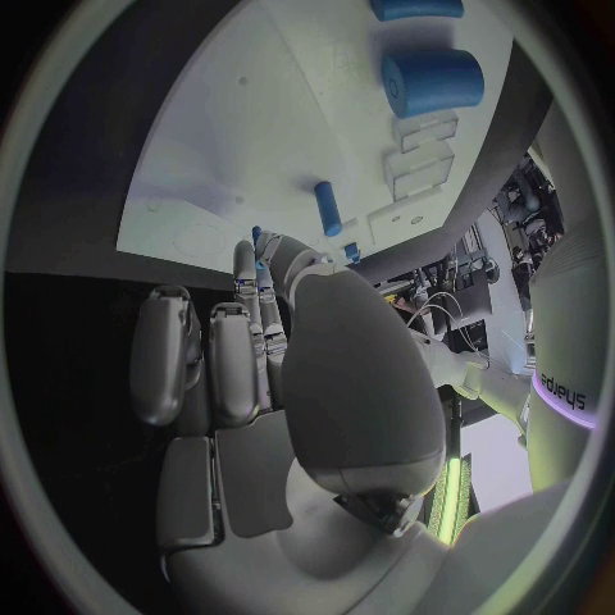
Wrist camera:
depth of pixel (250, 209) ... 0.159 m.
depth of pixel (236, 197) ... 0.139 m.
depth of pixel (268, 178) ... 0.131 m.
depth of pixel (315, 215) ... 0.197 m.
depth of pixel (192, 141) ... 0.079 m.
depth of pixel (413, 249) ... 0.402 m.
